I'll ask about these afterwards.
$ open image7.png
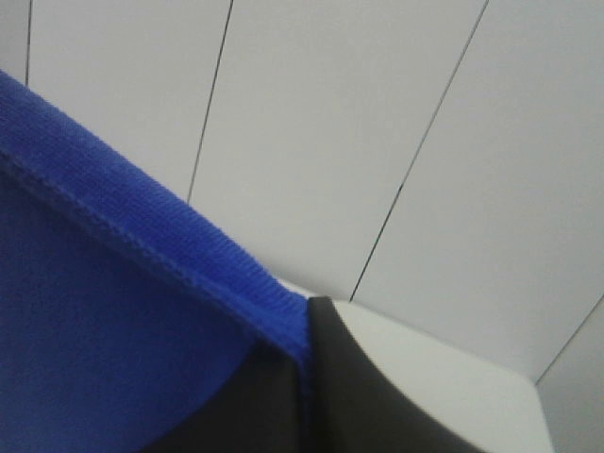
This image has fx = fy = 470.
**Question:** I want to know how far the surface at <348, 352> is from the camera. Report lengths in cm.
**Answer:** around 9.0 centimeters

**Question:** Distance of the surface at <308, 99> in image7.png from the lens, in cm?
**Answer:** around 83.8 centimeters

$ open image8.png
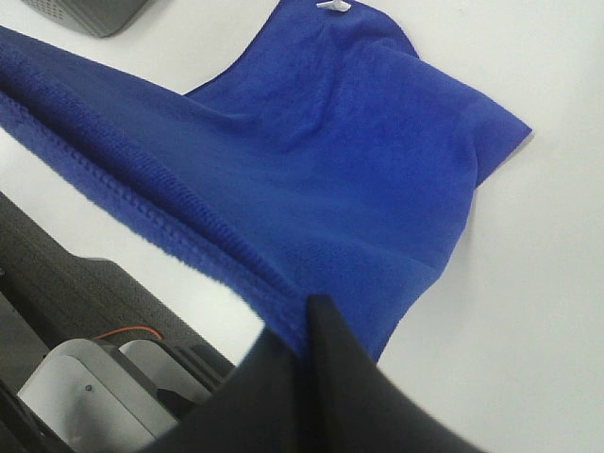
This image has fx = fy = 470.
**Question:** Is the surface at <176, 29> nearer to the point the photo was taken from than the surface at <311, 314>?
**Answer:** no

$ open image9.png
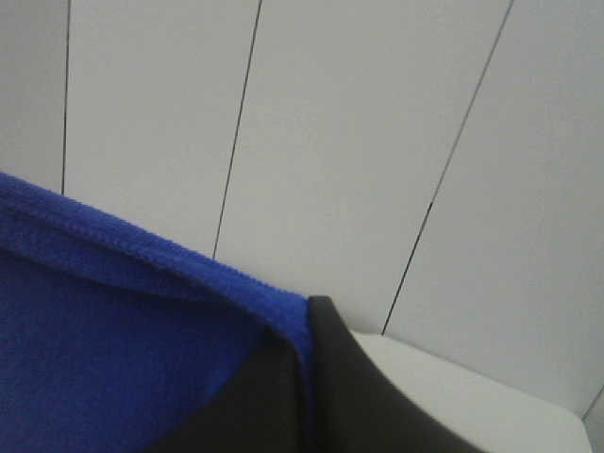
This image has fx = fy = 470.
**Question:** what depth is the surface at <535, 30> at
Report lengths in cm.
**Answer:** around 69.9 centimeters

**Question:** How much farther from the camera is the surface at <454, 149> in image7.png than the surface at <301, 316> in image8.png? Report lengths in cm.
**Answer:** 69.9 centimeters

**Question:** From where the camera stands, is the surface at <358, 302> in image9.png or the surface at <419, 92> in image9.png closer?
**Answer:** the surface at <419, 92> in image9.png

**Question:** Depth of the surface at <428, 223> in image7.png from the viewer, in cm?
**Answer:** around 87.4 centimeters

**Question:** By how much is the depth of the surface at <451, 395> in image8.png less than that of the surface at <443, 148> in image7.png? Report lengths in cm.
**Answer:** 39.2 centimeters

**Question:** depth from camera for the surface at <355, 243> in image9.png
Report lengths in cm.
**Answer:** around 92.5 centimeters

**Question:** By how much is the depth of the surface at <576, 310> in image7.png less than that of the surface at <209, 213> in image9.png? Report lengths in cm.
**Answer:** 14.5 centimeters

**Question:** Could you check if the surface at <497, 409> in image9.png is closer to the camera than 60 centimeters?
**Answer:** no

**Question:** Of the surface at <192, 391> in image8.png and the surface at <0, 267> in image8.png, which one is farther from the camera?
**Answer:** the surface at <0, 267> in image8.png

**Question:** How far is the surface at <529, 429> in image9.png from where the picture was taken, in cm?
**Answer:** around 84.7 centimeters

